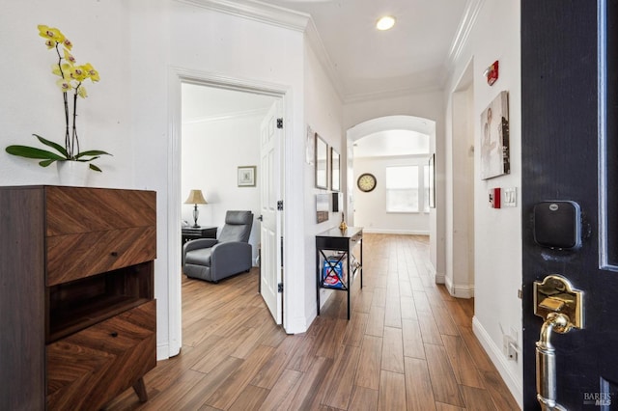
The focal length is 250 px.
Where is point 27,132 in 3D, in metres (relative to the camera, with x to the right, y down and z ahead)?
(-1.40, -0.36, 1.26)

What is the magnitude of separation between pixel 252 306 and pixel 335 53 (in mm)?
2915

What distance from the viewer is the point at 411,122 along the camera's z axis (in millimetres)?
3998

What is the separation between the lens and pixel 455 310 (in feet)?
8.64

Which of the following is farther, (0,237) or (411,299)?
(411,299)

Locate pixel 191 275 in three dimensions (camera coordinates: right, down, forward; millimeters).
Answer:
(-1686, 1006, 3660)

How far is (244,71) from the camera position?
206 centimetres

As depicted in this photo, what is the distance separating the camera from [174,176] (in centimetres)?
186

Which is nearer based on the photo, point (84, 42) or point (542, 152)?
point (542, 152)

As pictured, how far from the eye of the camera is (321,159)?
280 centimetres

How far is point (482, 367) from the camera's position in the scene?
5.69ft

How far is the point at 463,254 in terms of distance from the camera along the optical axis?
2.97 m

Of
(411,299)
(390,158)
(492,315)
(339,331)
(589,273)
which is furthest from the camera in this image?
(390,158)

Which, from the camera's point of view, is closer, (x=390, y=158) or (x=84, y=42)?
(x=84, y=42)

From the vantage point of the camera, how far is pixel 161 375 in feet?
5.43

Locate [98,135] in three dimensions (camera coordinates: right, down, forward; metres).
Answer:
(-1.32, -0.44, 1.60)

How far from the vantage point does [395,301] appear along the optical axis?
2.89 metres

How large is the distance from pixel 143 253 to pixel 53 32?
112cm

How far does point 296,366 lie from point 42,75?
2240 mm

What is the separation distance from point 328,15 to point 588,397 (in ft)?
8.80

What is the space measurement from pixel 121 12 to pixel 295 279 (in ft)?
7.56

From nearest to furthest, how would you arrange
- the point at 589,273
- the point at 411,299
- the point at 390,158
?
the point at 589,273, the point at 411,299, the point at 390,158

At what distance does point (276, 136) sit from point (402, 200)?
748 cm
